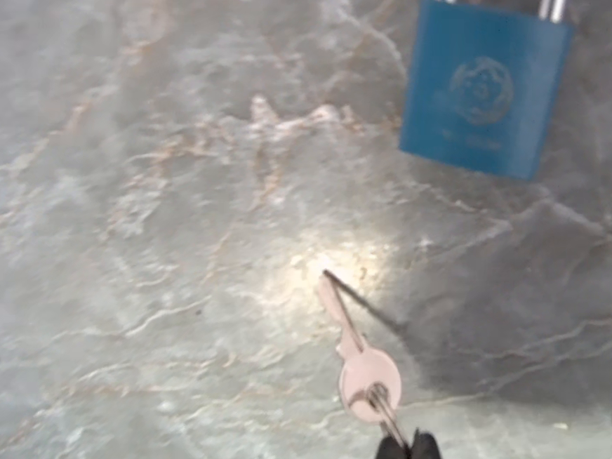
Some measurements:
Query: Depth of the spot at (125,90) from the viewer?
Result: 4.3 inches
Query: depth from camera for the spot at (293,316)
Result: 4.6 inches
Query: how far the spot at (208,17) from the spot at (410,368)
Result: 3.2 inches
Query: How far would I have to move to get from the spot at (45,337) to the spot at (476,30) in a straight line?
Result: 5.4 inches
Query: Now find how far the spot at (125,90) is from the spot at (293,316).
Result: 2.3 inches
